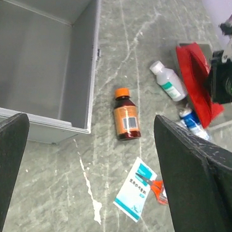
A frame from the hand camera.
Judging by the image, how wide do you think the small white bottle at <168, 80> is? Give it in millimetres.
46 mm
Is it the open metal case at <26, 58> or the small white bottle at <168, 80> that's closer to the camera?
the open metal case
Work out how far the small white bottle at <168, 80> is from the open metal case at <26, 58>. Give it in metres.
0.309 m
